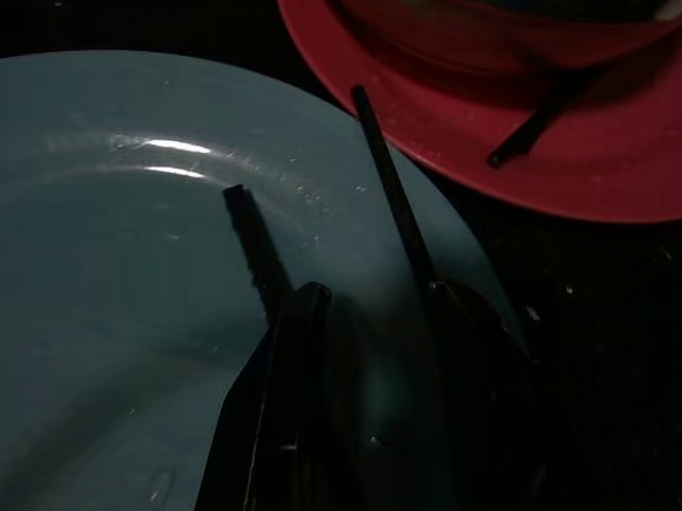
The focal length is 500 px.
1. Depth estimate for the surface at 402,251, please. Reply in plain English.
Depth: 130 mm.
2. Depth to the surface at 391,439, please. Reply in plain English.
Estimated at 108 mm.
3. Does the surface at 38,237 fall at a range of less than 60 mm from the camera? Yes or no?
no
